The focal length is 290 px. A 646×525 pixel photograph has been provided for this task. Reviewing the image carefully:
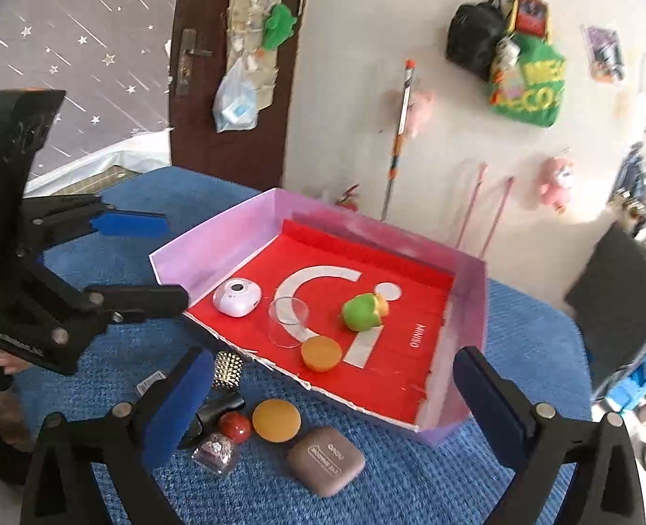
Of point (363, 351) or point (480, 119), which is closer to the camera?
point (363, 351)

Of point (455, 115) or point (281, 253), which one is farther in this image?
point (455, 115)

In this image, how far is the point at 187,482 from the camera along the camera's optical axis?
15.4cm

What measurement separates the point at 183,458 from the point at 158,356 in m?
0.108

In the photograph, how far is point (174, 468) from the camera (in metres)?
0.161

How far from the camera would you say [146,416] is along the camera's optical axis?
61mm

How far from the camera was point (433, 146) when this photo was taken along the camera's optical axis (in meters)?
1.199

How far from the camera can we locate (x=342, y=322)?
309 millimetres

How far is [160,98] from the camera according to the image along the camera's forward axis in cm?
69.7

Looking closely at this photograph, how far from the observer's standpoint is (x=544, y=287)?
1.221 meters

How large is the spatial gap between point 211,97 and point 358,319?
3.492 ft

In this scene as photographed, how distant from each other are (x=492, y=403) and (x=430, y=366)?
0.212 meters

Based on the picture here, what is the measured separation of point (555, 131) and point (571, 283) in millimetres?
798

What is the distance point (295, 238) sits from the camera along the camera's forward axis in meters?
0.419

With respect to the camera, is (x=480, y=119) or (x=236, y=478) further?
(x=480, y=119)

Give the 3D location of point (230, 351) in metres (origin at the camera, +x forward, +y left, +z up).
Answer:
(0.247, 0.084, -0.081)

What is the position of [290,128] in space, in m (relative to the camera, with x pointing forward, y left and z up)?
(1.505, 0.185, 0.751)

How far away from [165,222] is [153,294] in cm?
9.0

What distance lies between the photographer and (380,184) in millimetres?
1431

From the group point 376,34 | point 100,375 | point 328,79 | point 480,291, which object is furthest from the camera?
point 328,79

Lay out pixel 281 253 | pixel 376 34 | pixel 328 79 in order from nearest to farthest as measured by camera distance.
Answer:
pixel 281 253, pixel 376 34, pixel 328 79

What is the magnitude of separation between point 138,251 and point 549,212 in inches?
59.89

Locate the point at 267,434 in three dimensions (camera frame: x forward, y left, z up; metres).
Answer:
(0.188, 0.043, -0.129)
